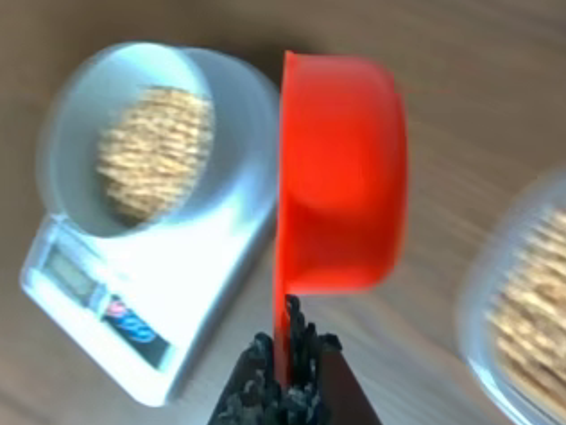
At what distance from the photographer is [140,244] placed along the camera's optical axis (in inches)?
15.35

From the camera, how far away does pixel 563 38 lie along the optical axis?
0.321m

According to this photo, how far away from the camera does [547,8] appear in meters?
0.328

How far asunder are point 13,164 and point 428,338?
373mm

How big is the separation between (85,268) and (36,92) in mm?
184

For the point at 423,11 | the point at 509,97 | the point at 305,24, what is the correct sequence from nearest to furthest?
the point at 509,97 < the point at 423,11 < the point at 305,24

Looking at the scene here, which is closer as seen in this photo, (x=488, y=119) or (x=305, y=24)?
(x=488, y=119)

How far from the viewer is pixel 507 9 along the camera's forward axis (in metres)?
0.337

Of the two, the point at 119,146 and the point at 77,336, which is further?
the point at 77,336

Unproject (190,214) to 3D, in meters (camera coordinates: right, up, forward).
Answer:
(-0.052, -0.001, 0.330)

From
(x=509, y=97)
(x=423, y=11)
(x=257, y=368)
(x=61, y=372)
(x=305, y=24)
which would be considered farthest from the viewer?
(x=61, y=372)

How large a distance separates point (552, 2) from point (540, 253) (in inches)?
6.44

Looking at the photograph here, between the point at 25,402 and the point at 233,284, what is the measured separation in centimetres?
20.2

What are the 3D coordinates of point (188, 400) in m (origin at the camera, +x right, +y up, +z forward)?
(-0.061, -0.122, 0.381)

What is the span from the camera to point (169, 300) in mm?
375

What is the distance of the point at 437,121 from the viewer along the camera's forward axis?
344mm

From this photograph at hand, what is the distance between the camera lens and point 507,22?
0.336 meters

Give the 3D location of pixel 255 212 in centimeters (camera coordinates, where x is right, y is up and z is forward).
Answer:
(-1.7, 0.0, 35.7)

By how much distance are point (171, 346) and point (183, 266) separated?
51 mm

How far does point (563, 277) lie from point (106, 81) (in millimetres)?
279

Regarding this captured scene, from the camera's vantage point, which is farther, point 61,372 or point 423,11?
point 61,372

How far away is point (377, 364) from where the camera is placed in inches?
13.18

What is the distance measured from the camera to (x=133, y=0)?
0.469 meters
